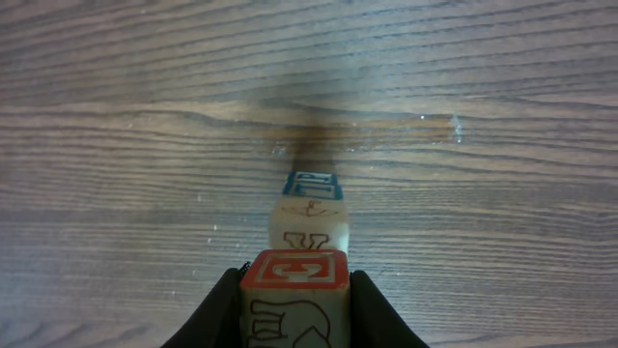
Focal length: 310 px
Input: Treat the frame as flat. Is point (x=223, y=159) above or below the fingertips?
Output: Point (x=223, y=159) appears above the fingertips in the frame.
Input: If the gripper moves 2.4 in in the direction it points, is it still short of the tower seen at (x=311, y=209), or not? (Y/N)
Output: N
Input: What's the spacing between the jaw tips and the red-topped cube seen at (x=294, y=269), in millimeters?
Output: Distance from the claw tips to the red-topped cube seen at (x=294, y=269) is estimated at 10 mm.
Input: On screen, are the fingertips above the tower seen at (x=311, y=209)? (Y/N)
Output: N.
